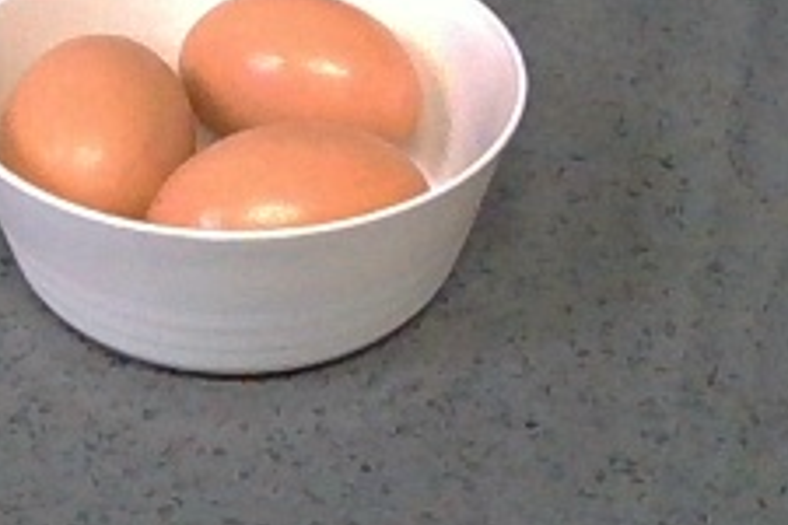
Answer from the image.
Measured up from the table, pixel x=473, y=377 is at 0.0 cm.
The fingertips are 12.5 cm off the table.
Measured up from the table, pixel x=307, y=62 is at 3.8 cm.
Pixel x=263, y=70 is 3.5 cm above the table.
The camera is 19.5 cm above the table.
